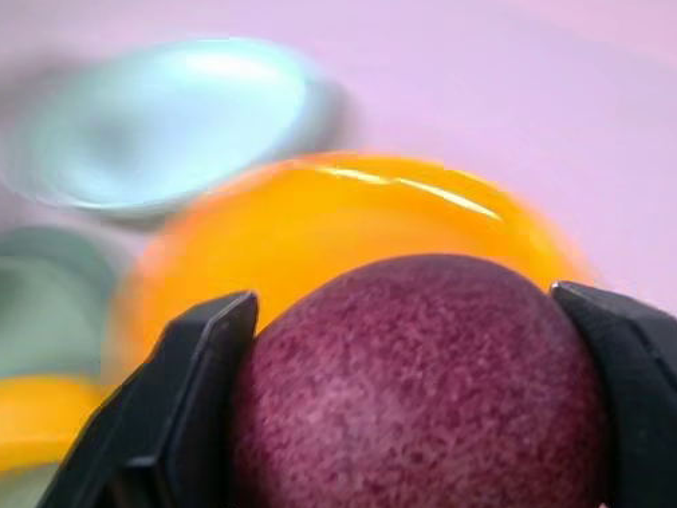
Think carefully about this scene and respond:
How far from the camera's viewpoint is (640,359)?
0.225 feet

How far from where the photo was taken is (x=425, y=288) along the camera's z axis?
7.9cm

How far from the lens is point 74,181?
1.058ft

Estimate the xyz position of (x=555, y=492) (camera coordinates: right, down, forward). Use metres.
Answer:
(0.028, 0.031, 0.066)

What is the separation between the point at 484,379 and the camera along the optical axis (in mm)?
68

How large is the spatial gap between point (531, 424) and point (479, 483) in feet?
0.034

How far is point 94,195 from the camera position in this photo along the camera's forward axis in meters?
0.311

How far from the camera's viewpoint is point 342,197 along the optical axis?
0.283 metres

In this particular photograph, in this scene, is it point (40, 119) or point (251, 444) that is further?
point (40, 119)

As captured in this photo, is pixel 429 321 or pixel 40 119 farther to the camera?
pixel 40 119

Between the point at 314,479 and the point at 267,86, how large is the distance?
33.9 cm

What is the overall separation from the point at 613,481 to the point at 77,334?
231 millimetres

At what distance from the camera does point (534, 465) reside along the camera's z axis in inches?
2.57

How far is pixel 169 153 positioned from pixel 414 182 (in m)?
0.159

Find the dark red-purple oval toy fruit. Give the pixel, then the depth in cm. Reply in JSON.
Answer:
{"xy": [418, 418], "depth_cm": 6.6}

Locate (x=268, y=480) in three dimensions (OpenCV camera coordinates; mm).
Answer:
(-9, 30, 69)

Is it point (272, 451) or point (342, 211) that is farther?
point (342, 211)

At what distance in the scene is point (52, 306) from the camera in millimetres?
255
